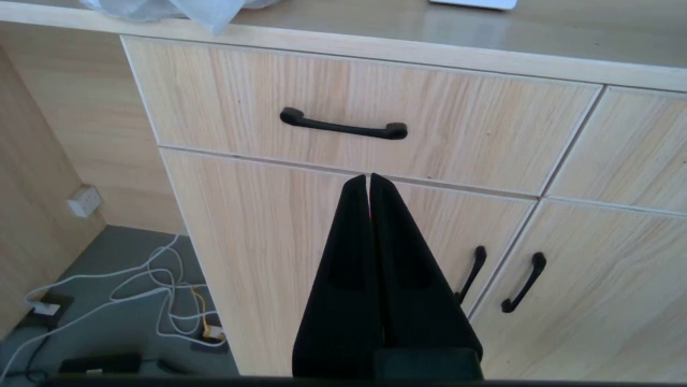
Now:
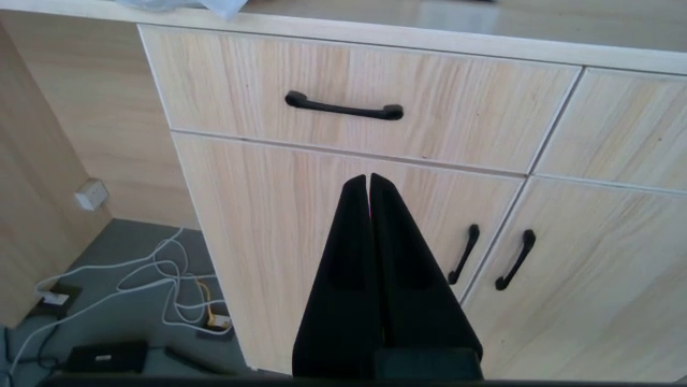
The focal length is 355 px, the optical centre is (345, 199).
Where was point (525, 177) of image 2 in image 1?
[537, 199]
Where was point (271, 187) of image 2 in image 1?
[265, 205]
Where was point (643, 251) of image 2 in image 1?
[661, 275]
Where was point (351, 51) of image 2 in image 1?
[352, 65]
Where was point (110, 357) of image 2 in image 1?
[101, 371]
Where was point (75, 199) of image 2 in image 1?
[68, 206]
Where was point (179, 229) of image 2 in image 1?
[175, 236]
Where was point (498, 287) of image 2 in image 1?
[505, 309]
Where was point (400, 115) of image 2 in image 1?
[404, 134]
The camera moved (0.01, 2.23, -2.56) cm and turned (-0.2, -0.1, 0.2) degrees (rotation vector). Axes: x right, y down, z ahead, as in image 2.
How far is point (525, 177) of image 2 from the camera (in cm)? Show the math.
In image 1: (537, 199)
Lens distortion: small
With the camera's turn undone = (537, 199) rotated by (0.2, 0.1, -0.2) degrees = (538, 197)
Parallax in y = 197 - 177 = 20 px
Pixels from centre = 197 - 199 = -2 px
Depth = (focal length × move down - pixels from centre × move ahead) / parallax = (355 × 2.23 - (-2) × (-2.56)) / 20 = (791.65 - 5.12) / 20 = 786.53 / 20 = 39.3 cm
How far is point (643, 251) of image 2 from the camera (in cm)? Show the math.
In image 1: (661, 275)
Lens distortion: small
With the camera's turn undone = (661, 275) rotated by (0.2, 0.1, -0.2) degrees = (662, 273)
Parallax in y = 273 - 251 = 22 px
Pixels from centre = 273 - 199 = 74 px
Depth = (focal length × move down - pixels from centre × move ahead) / parallax = (355 × 2.23 - 74 × (-2.56)) / 22 = (791.65 - (-189.44)) / 22 = 981.09 / 22 = 44.6 cm
